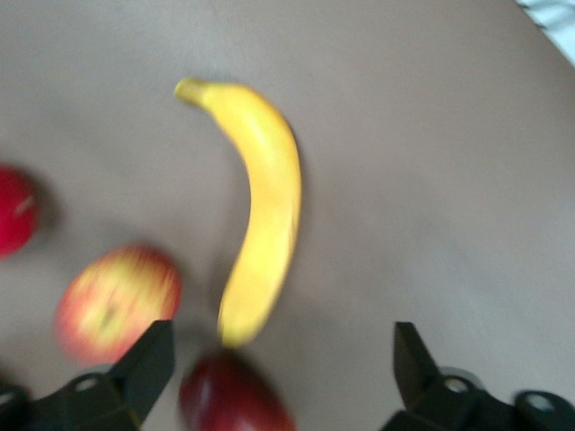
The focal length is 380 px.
Identify whether the banana at column 267, row 194 is left or right of the gripper in the image.
=> left
On the wrist camera, does the arm need to shift up or down to be pointed dead at the banana at column 267, row 194?
=> up
